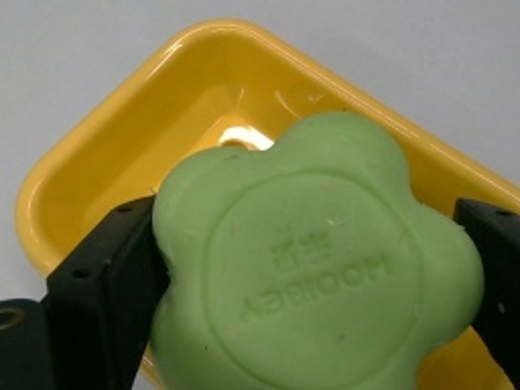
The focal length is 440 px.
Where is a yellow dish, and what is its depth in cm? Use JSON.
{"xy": [224, 88], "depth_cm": 14.9}
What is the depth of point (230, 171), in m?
0.07
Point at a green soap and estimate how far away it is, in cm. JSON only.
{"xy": [326, 287], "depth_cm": 6.8}
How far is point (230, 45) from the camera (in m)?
0.14
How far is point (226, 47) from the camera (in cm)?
13.8
